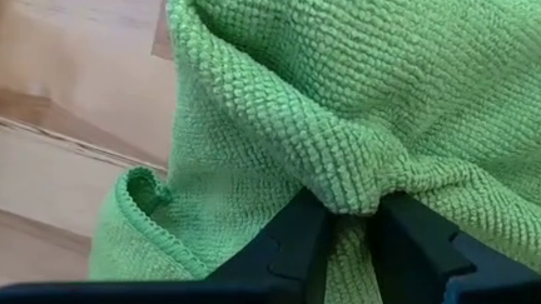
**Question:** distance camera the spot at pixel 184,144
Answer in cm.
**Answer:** 11.5cm

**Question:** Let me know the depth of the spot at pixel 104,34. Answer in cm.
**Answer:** 16.5cm

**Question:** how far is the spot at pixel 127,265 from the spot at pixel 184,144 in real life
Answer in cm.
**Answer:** 3.7cm

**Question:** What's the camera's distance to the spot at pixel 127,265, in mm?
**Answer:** 119mm

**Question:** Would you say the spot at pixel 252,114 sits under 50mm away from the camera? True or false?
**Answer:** false

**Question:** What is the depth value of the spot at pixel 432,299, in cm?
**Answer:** 6.2cm

